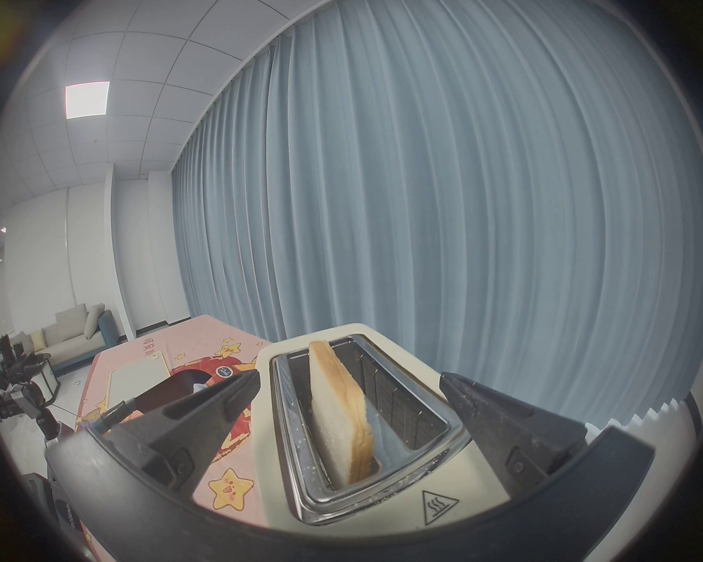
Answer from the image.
Does the point at (440,326) or the bread located at (338,413) sit farther from the camera?
the point at (440,326)

Of the point at (185,239) and the point at (314,178), which lies nearer to the camera?
the point at (314,178)

which is deeper the point at (203,232) or the point at (209,334)
the point at (203,232)

Guess how far the point at (417,352) is from the lens. Roughly is fine. Spell it out.
eighty centimetres

Quick one: depth of the point at (341,351)? Roughly is fine. Spell it out.
nineteen centimetres

